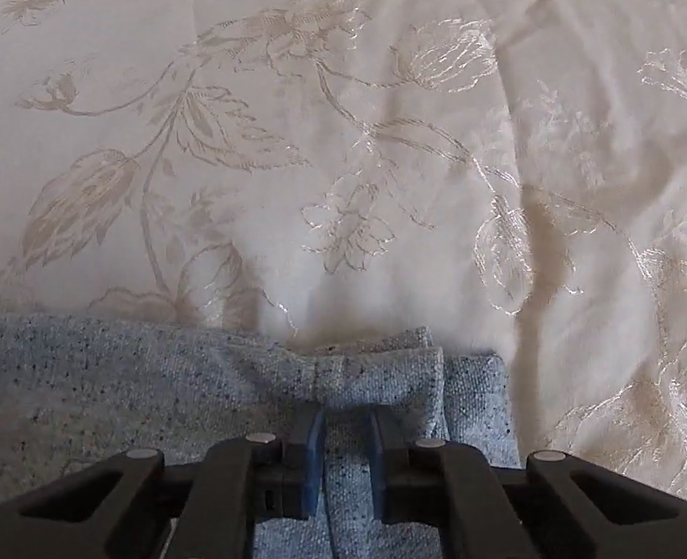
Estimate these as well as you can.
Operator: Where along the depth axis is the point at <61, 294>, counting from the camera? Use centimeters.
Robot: Its depth is about 19.8 cm.
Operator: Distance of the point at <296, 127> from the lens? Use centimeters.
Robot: The depth is 23.0 cm.
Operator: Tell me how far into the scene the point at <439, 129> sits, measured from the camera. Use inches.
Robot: The point at <439, 129> sits about 8.9 in away.
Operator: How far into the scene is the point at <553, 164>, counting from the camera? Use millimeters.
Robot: It's roughly 215 mm from the lens.
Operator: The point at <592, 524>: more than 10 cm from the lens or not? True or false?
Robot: false
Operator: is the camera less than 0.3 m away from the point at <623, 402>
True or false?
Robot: true
